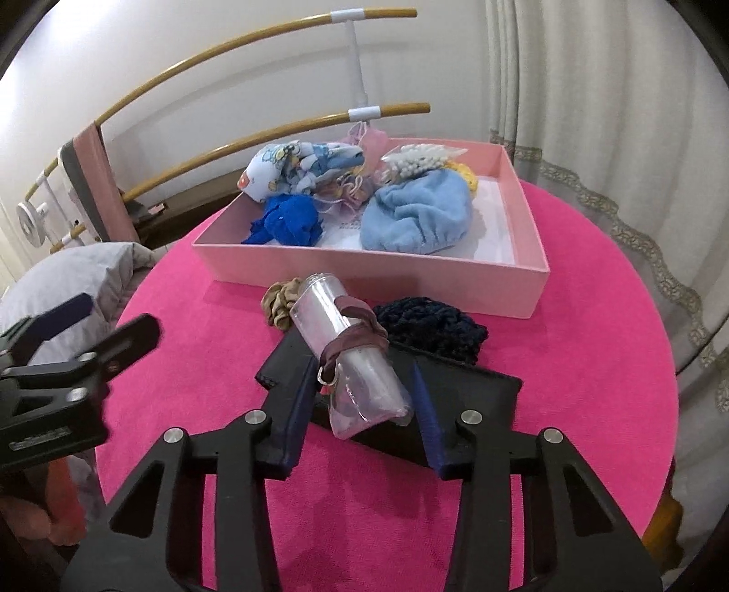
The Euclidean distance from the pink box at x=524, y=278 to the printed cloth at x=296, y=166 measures 0.233 metres.
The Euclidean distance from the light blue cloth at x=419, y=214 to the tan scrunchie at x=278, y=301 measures 0.130 metres.
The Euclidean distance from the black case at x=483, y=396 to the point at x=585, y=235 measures 0.243 metres.
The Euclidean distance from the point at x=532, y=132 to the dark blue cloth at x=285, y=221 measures 1.324 metres.
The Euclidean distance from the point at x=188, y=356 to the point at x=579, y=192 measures 1.292 metres.
